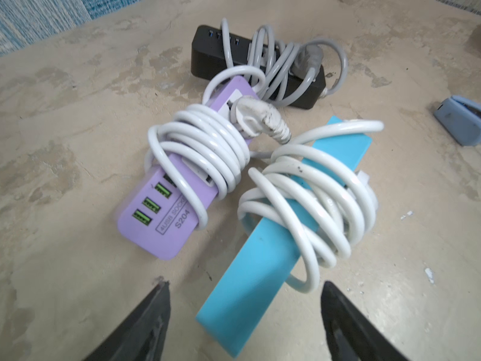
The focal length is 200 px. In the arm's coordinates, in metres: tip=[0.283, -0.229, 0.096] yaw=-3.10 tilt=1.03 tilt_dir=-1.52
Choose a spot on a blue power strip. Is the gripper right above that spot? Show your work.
Blue power strip: at (257, 250)
Going straight down, the gripper lands at: (247, 293)
Error right in the picture ≈ 0.006 m
Error up in the picture ≈ 0.021 m
Picture right, in the arm's axes = (cos(yaw), sin(yaw)) = (cos(-3.10), sin(-3.10)) = (-0.999, -0.042)
Picture up, in the arm's axes = (-sin(yaw), cos(yaw)) = (0.042, -0.999)
Move = error right · picture right + error up · picture up = 0.006 · (-0.999, -0.042) + 0.021 · (0.042, -0.999) = (-0.005, -0.021) m
Goal = tip + move = (0.283, -0.229) + (-0.005, -0.021) = (0.278, -0.250) m
Distance to move = √((-0.005)² + (-0.021)²) = 0.022 m
Lined up (within 0.02 m)? 0.022 ≥ 0.02, so no
